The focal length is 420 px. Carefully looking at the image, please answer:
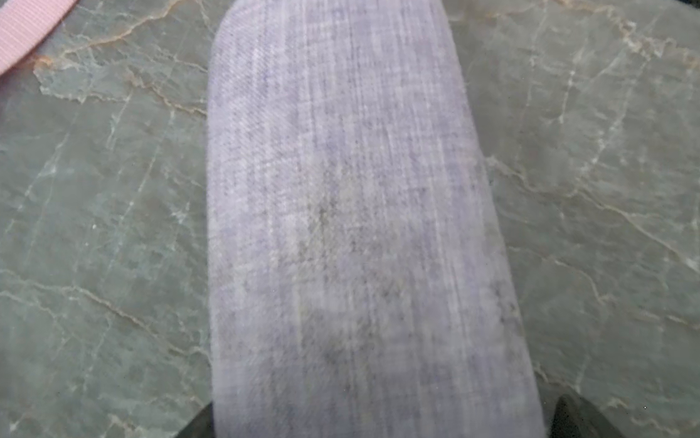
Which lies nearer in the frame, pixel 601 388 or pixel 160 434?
pixel 601 388

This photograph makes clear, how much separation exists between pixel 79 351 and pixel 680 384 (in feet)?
0.523

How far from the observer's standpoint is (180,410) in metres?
0.123

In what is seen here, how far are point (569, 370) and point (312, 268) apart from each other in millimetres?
70

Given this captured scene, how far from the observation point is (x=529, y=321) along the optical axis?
0.106 meters

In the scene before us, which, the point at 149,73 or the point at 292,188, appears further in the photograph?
the point at 149,73

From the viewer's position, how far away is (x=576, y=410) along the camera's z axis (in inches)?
3.28

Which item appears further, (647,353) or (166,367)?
(166,367)

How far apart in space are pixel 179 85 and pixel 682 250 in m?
0.156

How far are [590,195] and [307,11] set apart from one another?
0.087 metres

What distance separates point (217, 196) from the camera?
0.095 metres

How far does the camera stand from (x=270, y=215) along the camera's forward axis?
0.087 meters

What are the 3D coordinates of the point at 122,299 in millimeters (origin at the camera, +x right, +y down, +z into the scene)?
(-65, 21, 133)

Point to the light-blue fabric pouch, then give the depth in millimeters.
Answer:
(348, 196), 85 millimeters

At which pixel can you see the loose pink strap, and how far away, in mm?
(2, 25), 163 mm

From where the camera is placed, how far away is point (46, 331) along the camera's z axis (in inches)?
5.38

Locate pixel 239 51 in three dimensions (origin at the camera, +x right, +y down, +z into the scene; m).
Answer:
(-0.026, -0.038, 0.102)

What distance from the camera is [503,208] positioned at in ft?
0.370

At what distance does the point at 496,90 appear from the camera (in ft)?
0.389
